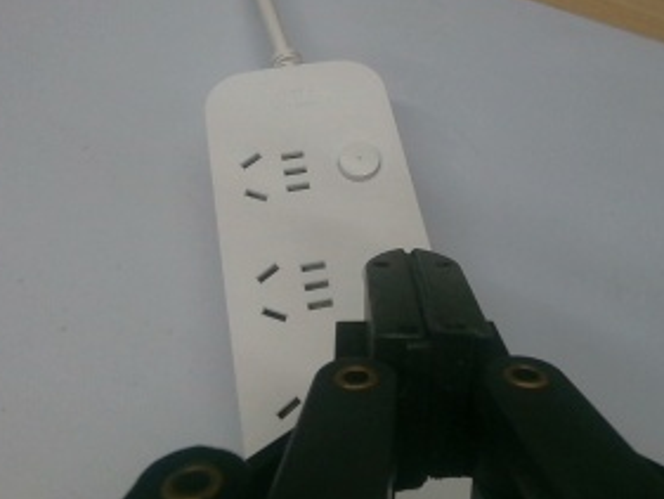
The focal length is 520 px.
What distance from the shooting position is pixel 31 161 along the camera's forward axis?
0.705 ft

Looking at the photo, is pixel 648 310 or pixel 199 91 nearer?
pixel 648 310

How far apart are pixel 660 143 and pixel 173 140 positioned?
21.2cm

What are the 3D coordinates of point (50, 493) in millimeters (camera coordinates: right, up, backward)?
(-90, -78, -166)

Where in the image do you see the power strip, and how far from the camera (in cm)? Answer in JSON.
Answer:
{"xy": [294, 214], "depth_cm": 17.0}

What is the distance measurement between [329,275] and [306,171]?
3.9 centimetres

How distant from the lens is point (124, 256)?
0.651 feet

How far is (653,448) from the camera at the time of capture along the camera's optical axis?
172 mm

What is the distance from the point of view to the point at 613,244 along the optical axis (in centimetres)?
20.2

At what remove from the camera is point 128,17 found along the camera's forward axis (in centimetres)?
24.6

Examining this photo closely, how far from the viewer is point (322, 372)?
7.3 cm

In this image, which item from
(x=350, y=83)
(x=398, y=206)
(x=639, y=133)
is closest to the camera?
(x=398, y=206)

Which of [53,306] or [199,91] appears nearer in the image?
[53,306]

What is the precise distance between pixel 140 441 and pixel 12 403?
46mm

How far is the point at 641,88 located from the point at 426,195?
0.12 m

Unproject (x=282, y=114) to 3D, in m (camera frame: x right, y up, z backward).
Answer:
(-0.018, 0.048, -0.185)

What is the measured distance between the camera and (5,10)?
0.25 metres

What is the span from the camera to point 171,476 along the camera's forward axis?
0.06 meters
